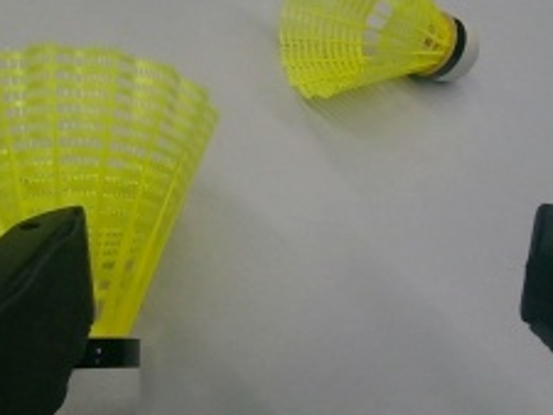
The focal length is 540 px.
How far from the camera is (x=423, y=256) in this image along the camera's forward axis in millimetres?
179

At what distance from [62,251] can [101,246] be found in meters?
0.03

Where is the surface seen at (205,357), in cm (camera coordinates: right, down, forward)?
(-1.9, 3.9, 14.0)

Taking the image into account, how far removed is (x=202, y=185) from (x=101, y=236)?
63 millimetres

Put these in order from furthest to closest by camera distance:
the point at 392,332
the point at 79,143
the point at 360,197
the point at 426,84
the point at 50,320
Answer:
1. the point at 426,84
2. the point at 360,197
3. the point at 392,332
4. the point at 79,143
5. the point at 50,320

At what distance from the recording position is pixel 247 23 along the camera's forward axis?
22.4cm

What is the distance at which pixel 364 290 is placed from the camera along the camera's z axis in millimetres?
165

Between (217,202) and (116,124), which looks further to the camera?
(217,202)

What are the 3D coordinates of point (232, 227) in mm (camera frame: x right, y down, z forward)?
(-14, 6, 165)

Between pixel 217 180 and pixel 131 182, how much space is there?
60 millimetres

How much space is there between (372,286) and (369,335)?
16 mm

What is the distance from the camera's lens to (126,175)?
114 millimetres

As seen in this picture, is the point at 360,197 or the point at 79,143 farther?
the point at 360,197

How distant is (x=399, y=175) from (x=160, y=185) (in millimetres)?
106

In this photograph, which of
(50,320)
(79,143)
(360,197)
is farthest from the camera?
(360,197)

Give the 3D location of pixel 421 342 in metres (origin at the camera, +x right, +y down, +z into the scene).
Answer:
(0.043, 0.040, 0.161)

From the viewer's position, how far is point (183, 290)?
149 mm

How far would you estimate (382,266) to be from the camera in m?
0.17

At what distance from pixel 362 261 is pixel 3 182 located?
10.7 centimetres

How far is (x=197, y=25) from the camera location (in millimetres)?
215

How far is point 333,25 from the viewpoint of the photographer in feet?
0.73

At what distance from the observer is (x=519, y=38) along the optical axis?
279mm

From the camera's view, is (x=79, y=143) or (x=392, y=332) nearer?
(x=79, y=143)
